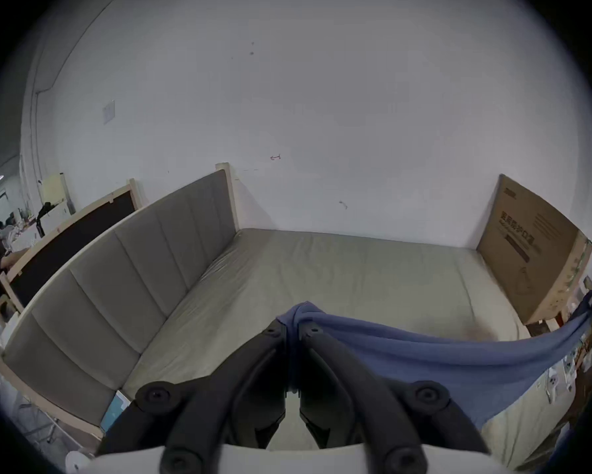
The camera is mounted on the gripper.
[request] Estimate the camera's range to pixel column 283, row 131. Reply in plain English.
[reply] The camera sees pixel column 283, row 131 at a depth of 77.6 cm.
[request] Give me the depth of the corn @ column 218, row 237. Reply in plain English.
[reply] I don't see any corn in this image.
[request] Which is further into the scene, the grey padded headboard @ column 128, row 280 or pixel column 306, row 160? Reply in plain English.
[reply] Comparing how far the grey padded headboard @ column 128, row 280 and pixel column 306, row 160 are from the camera, the farther is pixel column 306, row 160.
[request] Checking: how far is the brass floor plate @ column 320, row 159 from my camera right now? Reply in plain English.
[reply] This image doesn't seem to have a brass floor plate in it.
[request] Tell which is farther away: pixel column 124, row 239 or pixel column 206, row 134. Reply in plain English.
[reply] Of pixel column 124, row 239 and pixel column 206, row 134, the one sitting further away is pixel column 206, row 134.
